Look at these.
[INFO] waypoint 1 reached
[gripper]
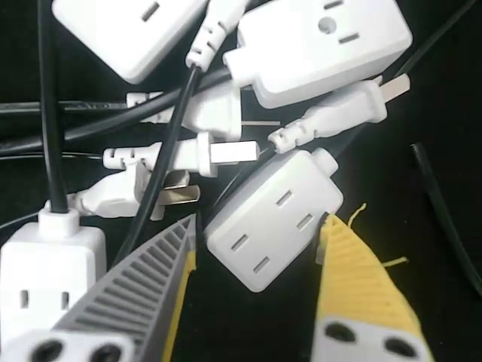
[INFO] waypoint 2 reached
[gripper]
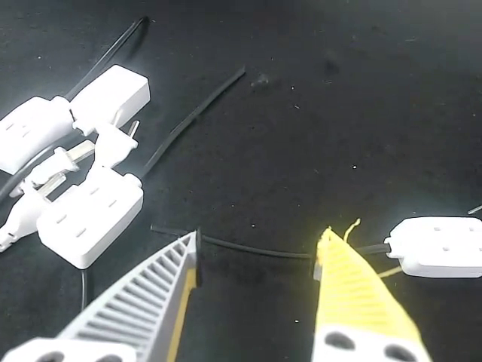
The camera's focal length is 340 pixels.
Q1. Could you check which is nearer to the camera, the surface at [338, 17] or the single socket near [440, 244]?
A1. The single socket near [440, 244]

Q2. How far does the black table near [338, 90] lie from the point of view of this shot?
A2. 27.2 centimetres

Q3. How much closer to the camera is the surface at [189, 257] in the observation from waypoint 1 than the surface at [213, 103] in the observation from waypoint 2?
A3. 14.2 centimetres

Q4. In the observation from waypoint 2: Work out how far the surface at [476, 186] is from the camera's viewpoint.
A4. 23.0 centimetres

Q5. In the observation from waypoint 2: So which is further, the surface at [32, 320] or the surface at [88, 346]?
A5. The surface at [32, 320]

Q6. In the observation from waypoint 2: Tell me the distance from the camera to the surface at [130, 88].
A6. 22.8 centimetres

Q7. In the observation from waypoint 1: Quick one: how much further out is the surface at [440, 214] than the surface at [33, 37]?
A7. 2.5 centimetres

